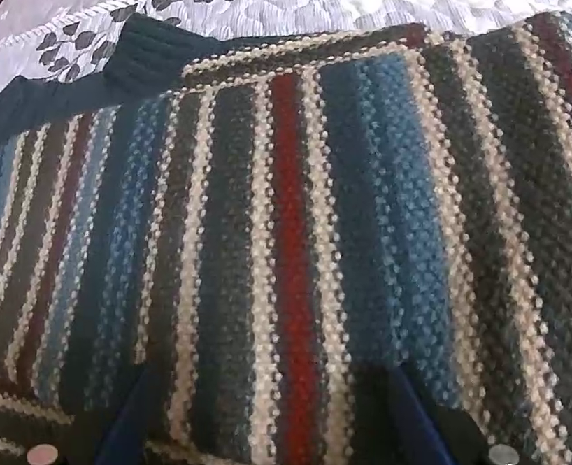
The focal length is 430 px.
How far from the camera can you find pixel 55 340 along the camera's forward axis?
15.7 centimetres

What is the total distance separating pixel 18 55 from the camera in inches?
12.01

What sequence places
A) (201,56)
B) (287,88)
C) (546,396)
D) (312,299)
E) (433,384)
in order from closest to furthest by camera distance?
(546,396), (433,384), (312,299), (287,88), (201,56)

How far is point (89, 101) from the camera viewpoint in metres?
0.218

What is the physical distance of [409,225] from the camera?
0.132 m

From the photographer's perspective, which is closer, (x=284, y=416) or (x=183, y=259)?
(x=284, y=416)

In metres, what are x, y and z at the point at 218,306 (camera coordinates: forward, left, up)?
(0.145, 0.023, -0.025)

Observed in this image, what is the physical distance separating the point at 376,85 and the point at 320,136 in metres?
0.030

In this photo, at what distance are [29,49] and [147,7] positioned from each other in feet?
0.409

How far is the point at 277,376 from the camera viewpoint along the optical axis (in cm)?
13.1

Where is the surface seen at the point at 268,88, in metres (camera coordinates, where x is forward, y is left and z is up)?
(0.172, 0.007, 0.060)

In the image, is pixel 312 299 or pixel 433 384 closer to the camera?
pixel 433 384

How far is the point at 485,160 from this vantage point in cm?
12.6

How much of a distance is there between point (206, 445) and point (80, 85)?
220mm

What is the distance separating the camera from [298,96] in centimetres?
16.4

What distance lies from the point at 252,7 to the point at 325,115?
0.419 feet

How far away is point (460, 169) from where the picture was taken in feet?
0.427

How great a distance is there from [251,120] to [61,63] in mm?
202

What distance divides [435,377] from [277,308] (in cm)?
5.6

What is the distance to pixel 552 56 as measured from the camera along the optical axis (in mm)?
121

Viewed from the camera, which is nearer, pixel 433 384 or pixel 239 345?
pixel 433 384

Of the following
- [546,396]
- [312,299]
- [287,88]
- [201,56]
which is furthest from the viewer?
[201,56]

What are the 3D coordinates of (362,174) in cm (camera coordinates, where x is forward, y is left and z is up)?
(14.4, -2.6, 2.0)
